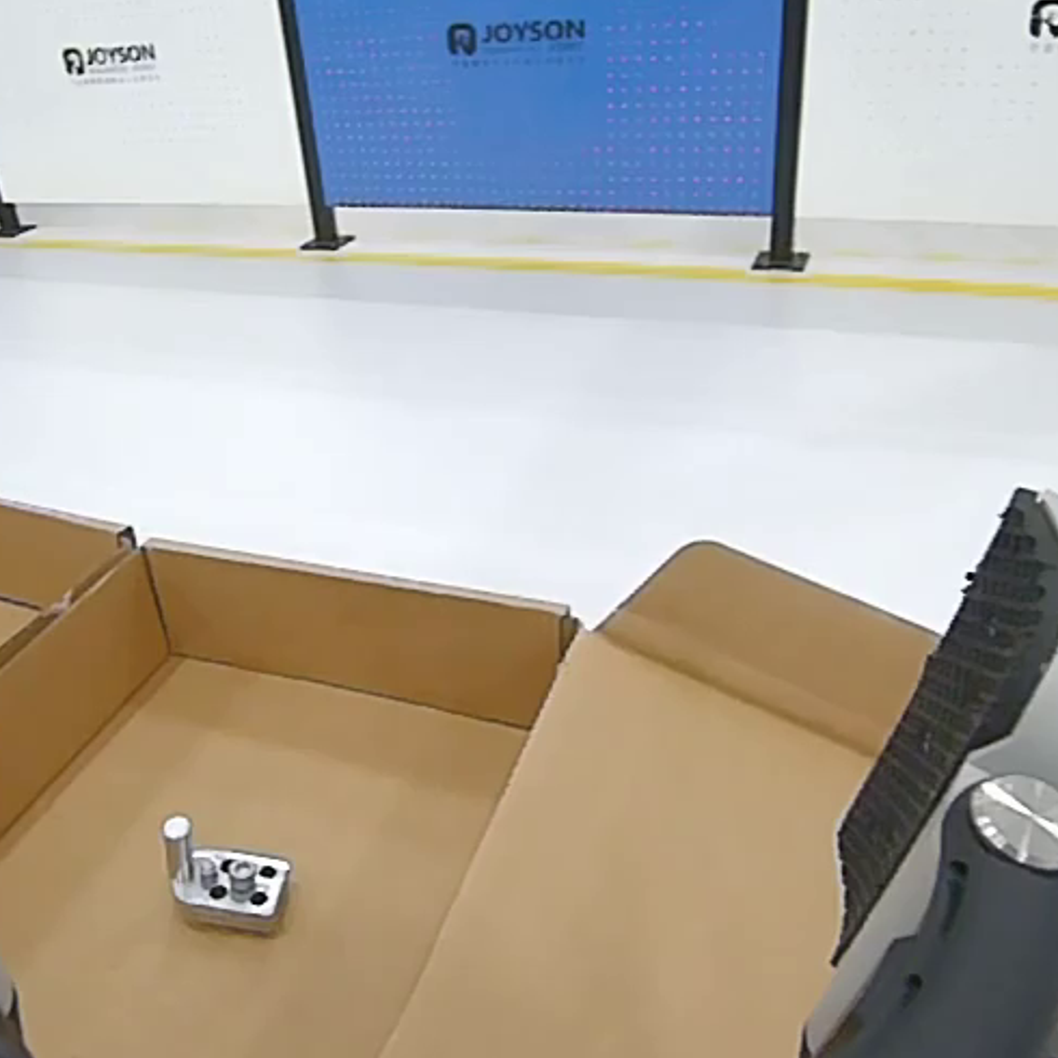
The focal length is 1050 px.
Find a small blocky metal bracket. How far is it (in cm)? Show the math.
Position in the image: (227, 894)
Opposite edges: (165, 860), (285, 908)
Span in pixels = √((285 - 165)² + (908 - 860)²) = 129 px
Actual span ≈ 4.8 cm
Depth = focal length × actual span / span in pixels = 1050 × 4.8 / 129 = 39.1 cm
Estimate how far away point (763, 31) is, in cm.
215.8
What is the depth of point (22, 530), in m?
0.542
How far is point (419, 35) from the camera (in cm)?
251.8
